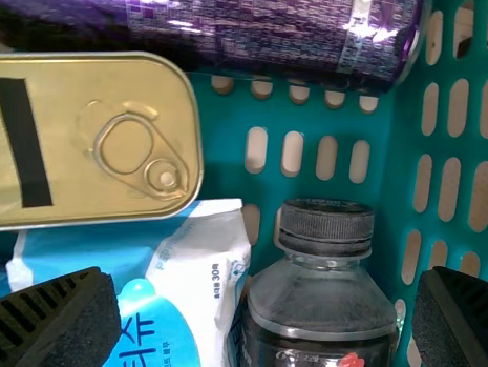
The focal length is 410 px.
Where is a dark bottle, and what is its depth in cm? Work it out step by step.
Pixel: (319, 322)
Opposite edges: (243, 348), (391, 356)
Apparent size = sqrt((391 - 243)^2 + (356 - 348)^2) = 148 px
True size: about 6.3 cm
Depth = focal length * true size / apparent size = 410 * 6.3 / 148 = 17.5 cm
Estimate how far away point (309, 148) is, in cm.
20.6
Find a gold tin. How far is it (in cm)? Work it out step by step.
Pixel: (79, 138)
Opposite edges: (79, 54), (81, 222)
Apparent size = sqrt((81 - 79)^2 + (222 - 54)^2) = 168 px
True size: about 5.6 cm
Depth = focal length * true size / apparent size = 410 * 5.6 / 168 = 13.7 cm
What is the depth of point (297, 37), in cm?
14.2
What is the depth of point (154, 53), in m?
0.140
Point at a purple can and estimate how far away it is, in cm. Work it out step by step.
Pixel: (342, 43)
Opposite edges: (6, 44), (416, 44)
Apparent size = 416 - 6 = 410 px
True size: about 14.0 cm
Depth = focal length * true size / apparent size = 410 * 14.0 / 410 = 14.0 cm
